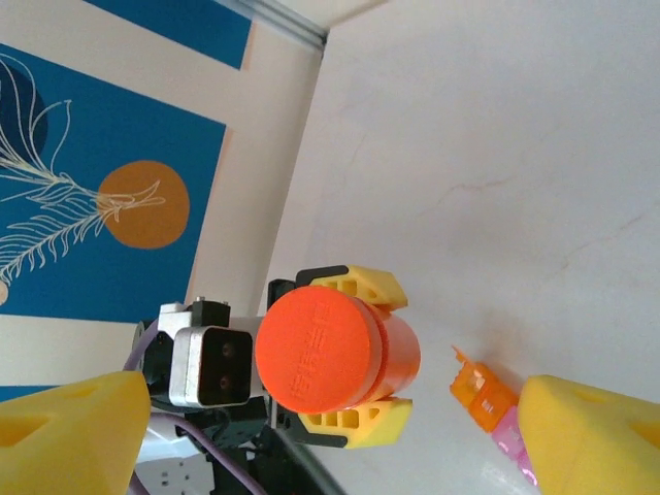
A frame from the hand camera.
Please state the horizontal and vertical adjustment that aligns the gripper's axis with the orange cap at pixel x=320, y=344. left 5 mm and down 35 mm
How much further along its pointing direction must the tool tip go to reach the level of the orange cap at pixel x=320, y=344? approximately 58 mm
